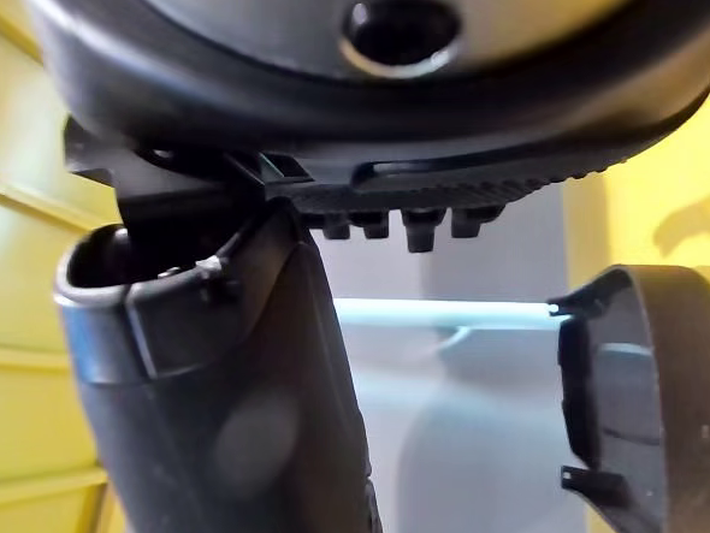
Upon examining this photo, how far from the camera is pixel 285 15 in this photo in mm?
49

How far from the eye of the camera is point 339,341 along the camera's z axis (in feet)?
0.279

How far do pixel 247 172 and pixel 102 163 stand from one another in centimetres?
2.5

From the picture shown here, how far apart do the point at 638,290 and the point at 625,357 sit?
31 mm

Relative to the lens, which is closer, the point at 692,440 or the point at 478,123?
the point at 478,123

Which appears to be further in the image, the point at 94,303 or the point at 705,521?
the point at 705,521

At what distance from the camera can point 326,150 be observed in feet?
0.202

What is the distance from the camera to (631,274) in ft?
0.301

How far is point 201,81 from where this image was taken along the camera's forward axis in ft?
0.177

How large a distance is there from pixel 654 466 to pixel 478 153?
92 millimetres

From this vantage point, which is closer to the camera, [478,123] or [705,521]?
[478,123]

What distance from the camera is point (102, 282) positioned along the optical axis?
0.065 meters

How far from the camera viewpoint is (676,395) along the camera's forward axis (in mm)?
83

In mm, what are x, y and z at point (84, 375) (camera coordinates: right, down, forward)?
(-40, 16, 54)

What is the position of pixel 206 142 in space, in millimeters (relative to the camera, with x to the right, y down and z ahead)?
(-25, -21, 62)

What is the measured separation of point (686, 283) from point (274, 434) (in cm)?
10.0

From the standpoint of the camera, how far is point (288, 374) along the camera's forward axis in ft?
0.202

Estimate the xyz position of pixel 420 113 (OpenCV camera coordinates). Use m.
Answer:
(0.010, -0.024, 0.058)

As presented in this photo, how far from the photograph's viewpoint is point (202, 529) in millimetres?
63

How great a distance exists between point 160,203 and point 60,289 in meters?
0.021

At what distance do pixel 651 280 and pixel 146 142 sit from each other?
11.4 centimetres
